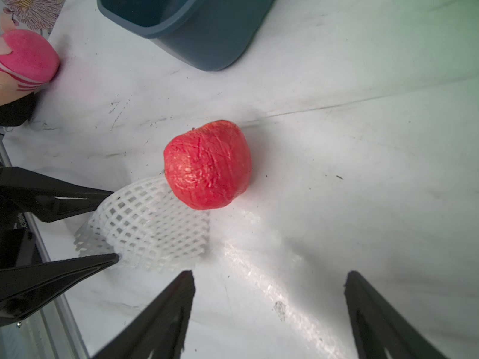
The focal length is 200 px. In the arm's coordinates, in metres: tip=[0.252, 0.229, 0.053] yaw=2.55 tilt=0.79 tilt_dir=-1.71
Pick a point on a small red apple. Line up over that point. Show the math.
Small red apple: at (207, 156)
Spot straight below the gripper: (298, 268)
Offset right in the image ≈ -0.037 m
Offset up in the image ≈ 0.062 m
Image right, in the arm's axes = (cos(yaw), sin(yaw)) = (cos(2.55), sin(2.55)) = (-0.830, 0.558)
Image up, in the arm's axes = (-sin(yaw), cos(yaw)) = (-0.558, -0.830)
Move = offset right × image right + offset up × image up = -0.037 × (-0.830, 0.558) + 0.062 × (-0.558, -0.830) = (-0.004, -0.072) m
New position = tip + move = (0.252, 0.229) + (-0.004, -0.072) = (0.248, 0.157) m
Length of the move = √((-0.004)² + (-0.072)²) = 0.072 m
Lined up already (within 0.02 m)? 0.072 ≥ 0.02, so no
